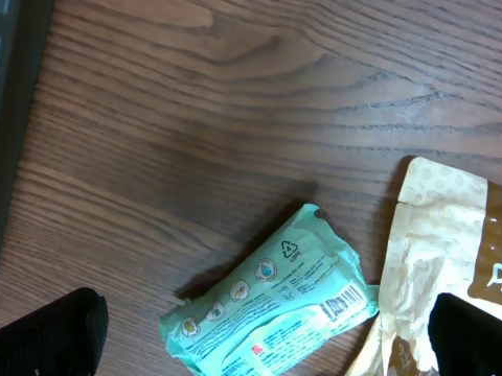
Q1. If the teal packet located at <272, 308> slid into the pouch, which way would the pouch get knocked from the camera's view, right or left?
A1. Right.

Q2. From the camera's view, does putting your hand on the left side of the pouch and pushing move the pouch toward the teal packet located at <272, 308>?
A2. No.

